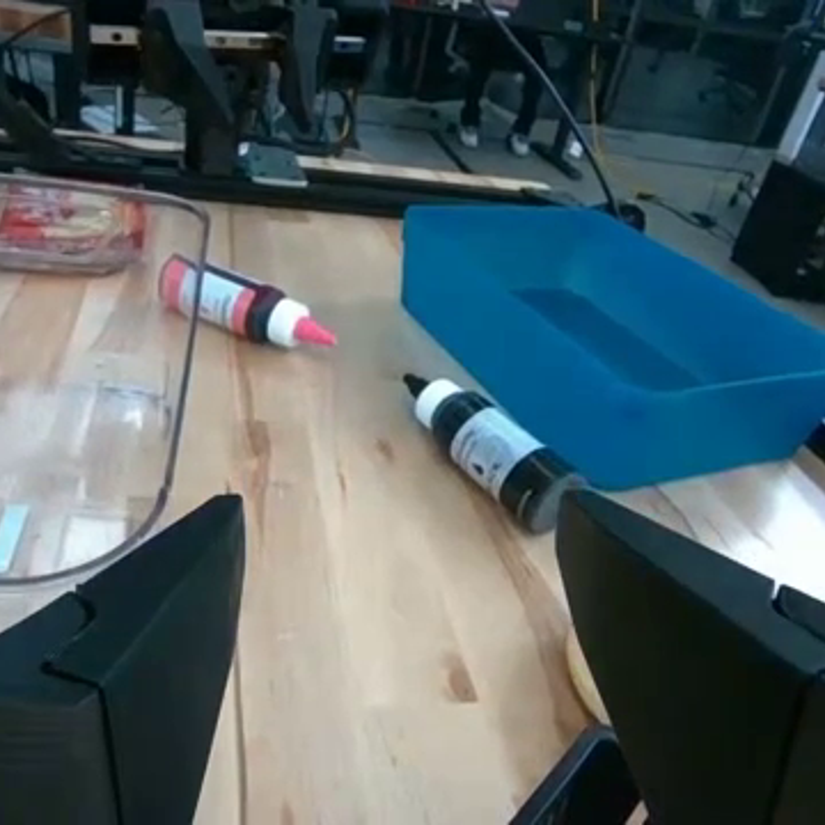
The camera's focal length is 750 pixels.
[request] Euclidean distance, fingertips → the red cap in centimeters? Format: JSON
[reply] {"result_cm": 35.0}
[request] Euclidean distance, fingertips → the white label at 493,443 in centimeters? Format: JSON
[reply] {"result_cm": 25.8}
